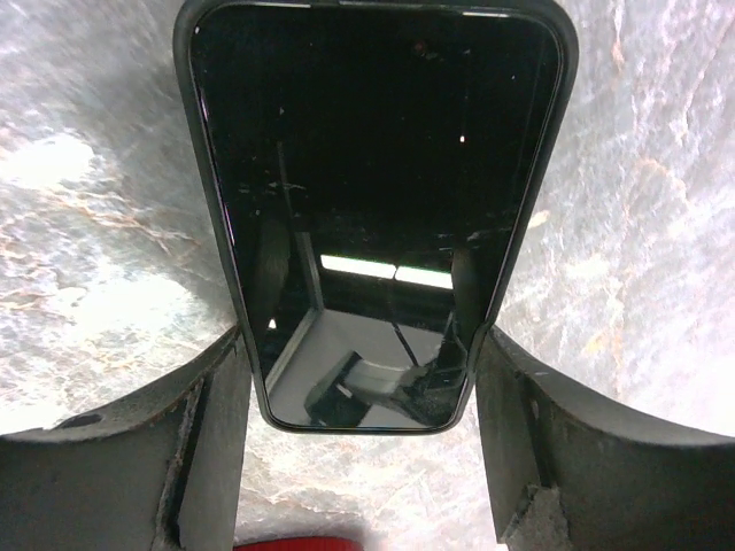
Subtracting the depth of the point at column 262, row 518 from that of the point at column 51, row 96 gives -6.9 inches.
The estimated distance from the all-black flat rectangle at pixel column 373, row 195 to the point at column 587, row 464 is 2.6 inches.
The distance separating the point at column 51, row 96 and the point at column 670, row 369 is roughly 15.0 inches.
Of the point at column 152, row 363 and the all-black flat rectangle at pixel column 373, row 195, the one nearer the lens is the all-black flat rectangle at pixel column 373, row 195.
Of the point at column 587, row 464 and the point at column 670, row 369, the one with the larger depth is the point at column 670, row 369.
